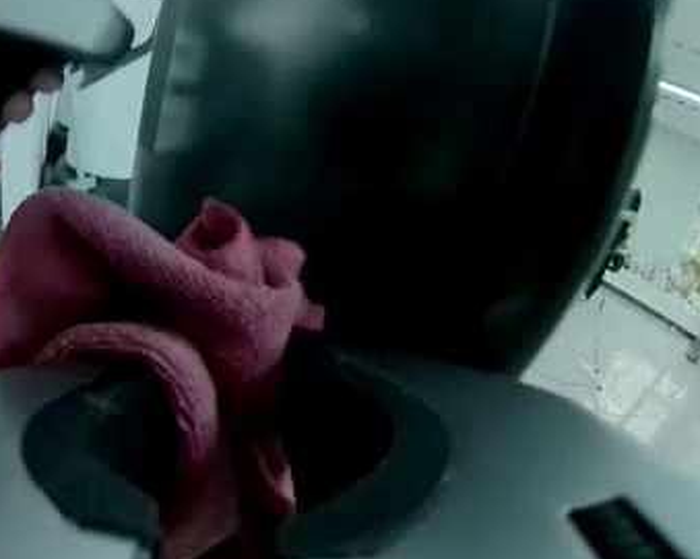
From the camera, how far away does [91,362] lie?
6.4 centimetres

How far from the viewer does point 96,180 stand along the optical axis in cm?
98.7

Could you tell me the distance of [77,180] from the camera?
91.3cm

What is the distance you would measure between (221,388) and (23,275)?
0.228ft

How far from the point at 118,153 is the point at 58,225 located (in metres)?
1.358

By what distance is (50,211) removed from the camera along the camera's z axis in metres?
0.060

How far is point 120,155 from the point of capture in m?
0.996

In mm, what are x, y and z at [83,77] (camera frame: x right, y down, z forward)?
(-1020, -758, 742)

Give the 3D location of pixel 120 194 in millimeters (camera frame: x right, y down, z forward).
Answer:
(-984, -324, 1080)

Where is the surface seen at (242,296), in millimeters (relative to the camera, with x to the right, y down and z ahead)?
(-29, 6, 87)

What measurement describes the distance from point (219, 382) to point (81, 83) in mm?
1423

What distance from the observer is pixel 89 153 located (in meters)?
0.917

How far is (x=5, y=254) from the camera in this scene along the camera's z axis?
57mm

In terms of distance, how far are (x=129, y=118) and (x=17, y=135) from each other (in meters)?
0.491

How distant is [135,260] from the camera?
0.071 m

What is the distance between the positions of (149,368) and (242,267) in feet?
0.129

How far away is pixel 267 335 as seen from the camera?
9.2 cm

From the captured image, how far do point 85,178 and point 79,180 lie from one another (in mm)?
39
